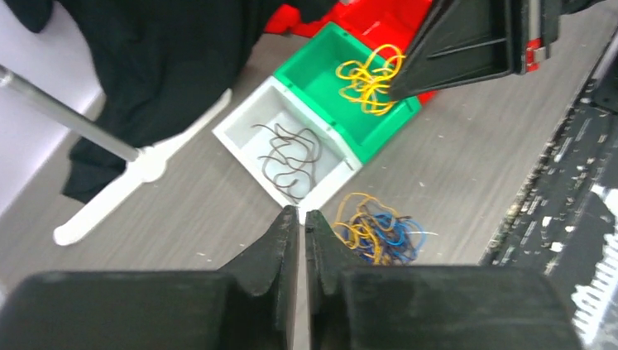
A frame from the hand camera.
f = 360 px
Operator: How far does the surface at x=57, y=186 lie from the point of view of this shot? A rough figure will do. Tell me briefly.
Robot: Depth: 25in.
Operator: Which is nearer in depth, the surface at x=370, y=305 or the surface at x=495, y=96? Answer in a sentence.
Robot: It looks like the surface at x=370, y=305 is nearer.
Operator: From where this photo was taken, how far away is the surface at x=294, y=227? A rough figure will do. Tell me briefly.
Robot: Roughly 5in from the viewpoint.
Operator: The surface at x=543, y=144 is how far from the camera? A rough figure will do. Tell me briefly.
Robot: About 20in.
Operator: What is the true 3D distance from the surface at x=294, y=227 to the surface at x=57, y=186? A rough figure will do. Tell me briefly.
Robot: Somewhere around 27in.
